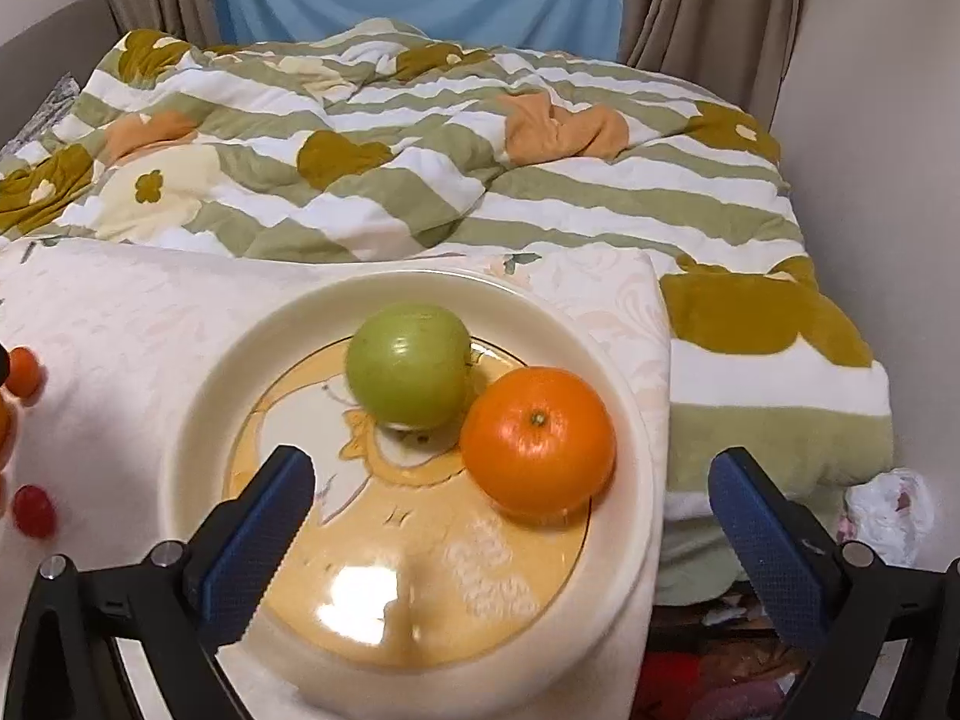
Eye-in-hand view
If the cream plate at pixel (200, 410) stays put, which way does the green apple go to reach it, right or left?
left
Getting the cream plate at pixel (200, 410) to the orange at pixel (538, 441) means moving it which way on screen, right or left?
right
Looking at this image, is the orange at pixel (538, 441) too wide for a gripper whose fingers open to 0.03 metres?
Yes.
